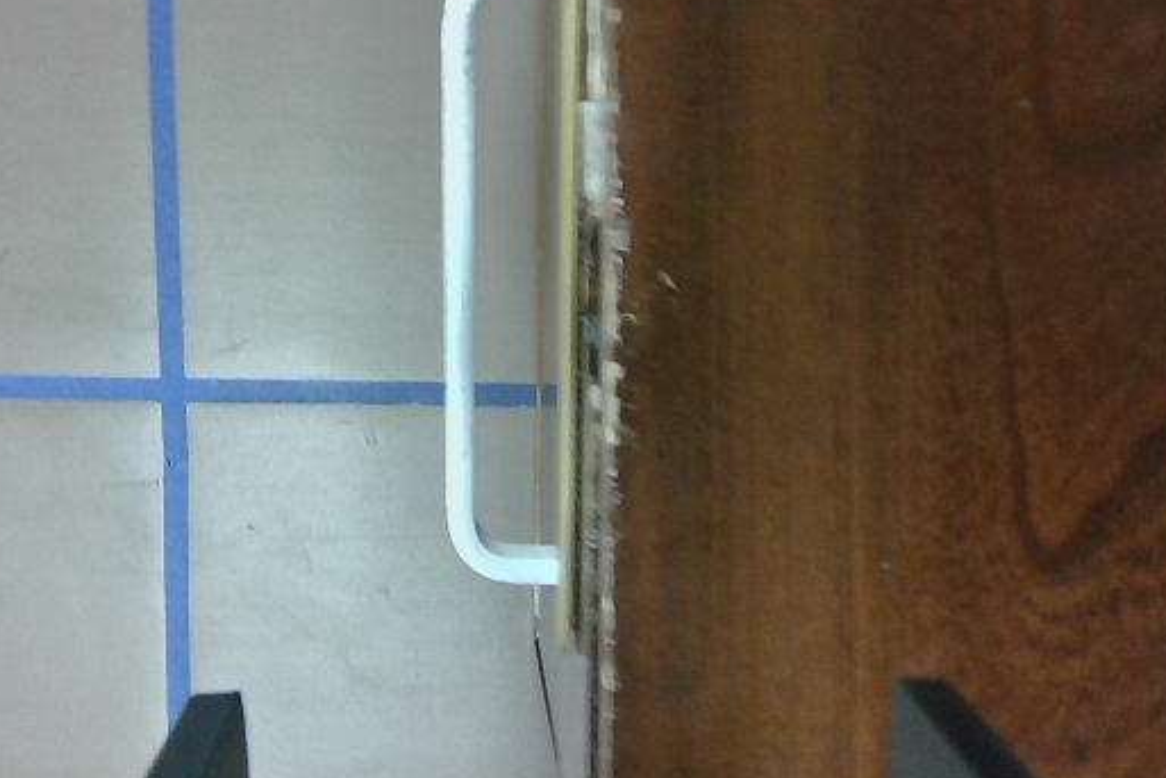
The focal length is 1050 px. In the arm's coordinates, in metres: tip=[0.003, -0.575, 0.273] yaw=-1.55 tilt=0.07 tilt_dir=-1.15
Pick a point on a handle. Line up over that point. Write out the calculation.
Handle: pixel (521, 565)
Going straight down, the gripper lands at: (468, 414)
Offset right in the image ≈ 0.010 m
Offset up in the image ≈ -0.030 m
Image right, in the arm's axes = (cos(yaw), sin(yaw)) = (cos(-1.55), sin(-1.55)) = (0.021, -1.000)
Image up, in the arm's axes = (-sin(yaw), cos(yaw)) = (1.000, 0.021)
Move = offset right * image right + offset up * image up = 0.010 * (0.021, -1.000) + (-0.030) * (1.000, 0.021) = (-0.030, -0.011) m
Target = tip + move = (0.003, -0.575) + (-0.030, -0.011) = (-0.027, -0.586) m
Length of the move = sqrt((-0.030)^2 + (-0.011)^2) = 0.032 m
Lined up to begin with (within 0.02 m)? 0.032 >= 0.02, so no
